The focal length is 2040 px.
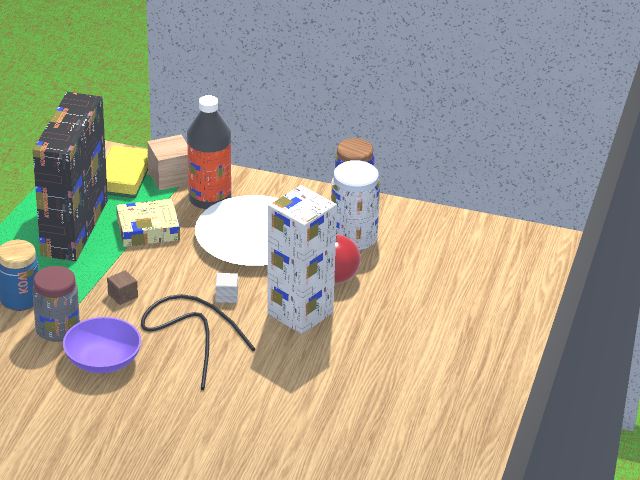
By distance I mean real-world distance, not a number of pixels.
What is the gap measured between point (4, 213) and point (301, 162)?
0.923 m

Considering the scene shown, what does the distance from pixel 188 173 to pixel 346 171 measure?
0.909ft

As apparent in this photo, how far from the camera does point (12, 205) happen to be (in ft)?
14.480

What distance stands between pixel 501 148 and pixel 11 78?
163.2 cm

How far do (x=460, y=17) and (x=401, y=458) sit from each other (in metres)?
0.944

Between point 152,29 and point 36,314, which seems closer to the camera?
point 36,314

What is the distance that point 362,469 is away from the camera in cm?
279.8

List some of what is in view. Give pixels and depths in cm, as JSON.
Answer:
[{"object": "block", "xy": [122, 287], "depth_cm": 305.6}, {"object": "bottle", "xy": [208, 155], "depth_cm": 321.1}]

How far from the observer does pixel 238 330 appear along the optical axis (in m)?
3.022

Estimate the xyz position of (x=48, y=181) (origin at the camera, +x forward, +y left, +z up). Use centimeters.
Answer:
(307.1, 40.9, 8.8)

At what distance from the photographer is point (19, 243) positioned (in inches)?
119.35

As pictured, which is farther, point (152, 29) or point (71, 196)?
point (152, 29)

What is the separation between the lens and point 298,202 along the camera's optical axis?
2947 mm

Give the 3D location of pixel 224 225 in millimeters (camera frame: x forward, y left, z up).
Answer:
(3232, 151, 23)

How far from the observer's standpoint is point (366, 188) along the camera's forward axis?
3.123 metres

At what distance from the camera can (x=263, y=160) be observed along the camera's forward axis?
375.8cm

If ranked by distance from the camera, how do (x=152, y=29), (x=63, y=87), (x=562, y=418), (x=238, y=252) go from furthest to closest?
(x=63, y=87)
(x=152, y=29)
(x=238, y=252)
(x=562, y=418)

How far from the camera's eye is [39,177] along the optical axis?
3.070 metres
